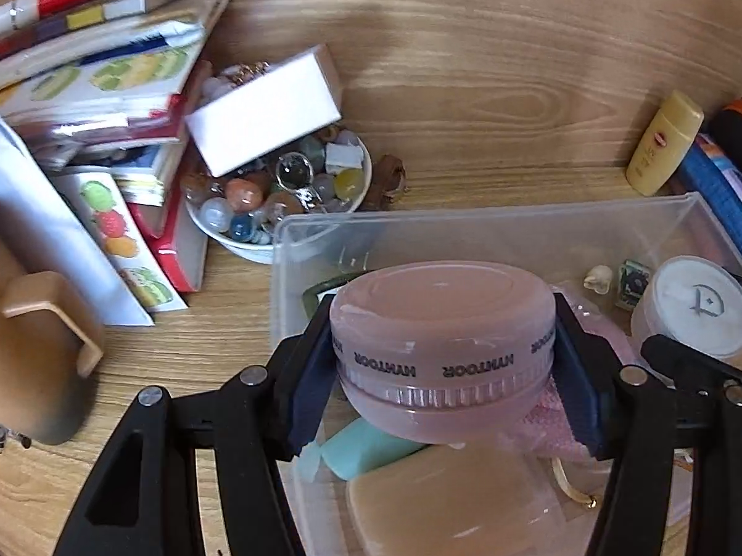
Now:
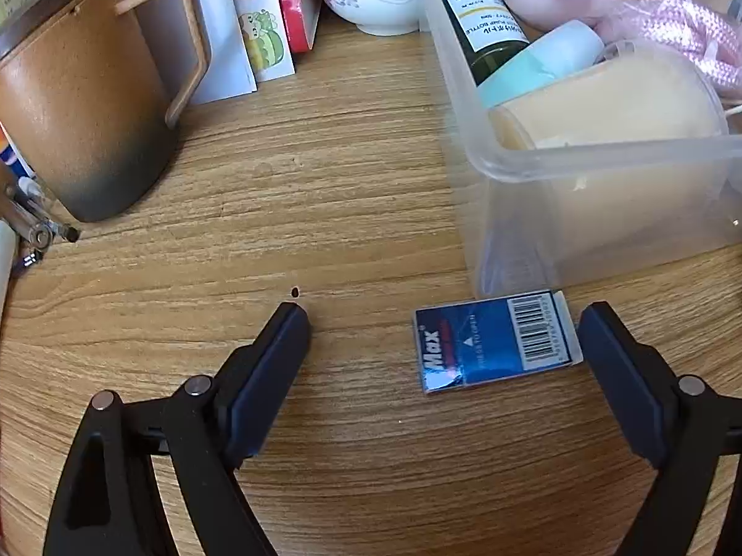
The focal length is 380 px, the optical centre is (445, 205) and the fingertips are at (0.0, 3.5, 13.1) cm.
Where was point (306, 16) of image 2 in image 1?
[189, 260]
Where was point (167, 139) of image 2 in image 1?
[86, 384]
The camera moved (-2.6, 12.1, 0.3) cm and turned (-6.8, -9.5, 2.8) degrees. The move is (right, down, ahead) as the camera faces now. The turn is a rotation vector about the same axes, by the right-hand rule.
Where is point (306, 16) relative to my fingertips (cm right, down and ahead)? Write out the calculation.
In image 1: (189, 260)
Lens distortion: too large to triangulate
Depth ≈ 18.5 cm
Right of the camera ≈ -7.8 cm
Down from the camera ≈ -10.6 cm
From the fingertips = (right, down, depth) - fingertips = (-7.8, -10.6, 18.5) - (0.0, 3.5, 13.1) = (-7.8, -14.1, 5.4) cm
If I closed now, would that point be between the fingertips? no
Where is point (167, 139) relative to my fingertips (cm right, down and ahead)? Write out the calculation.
In image 1: (86, 384)
Lens distortion: too large to triangulate
Depth ≈ 14.9 cm
Right of the camera ≈ -13.7 cm
Down from the camera ≈ -3.2 cm
From the fingertips = (right, down, depth) - fingertips = (-13.7, -3.2, 14.9) - (0.0, 3.5, 13.1) = (-13.7, -6.7, 1.8) cm
If I closed now, would that point be between the fingertips? no
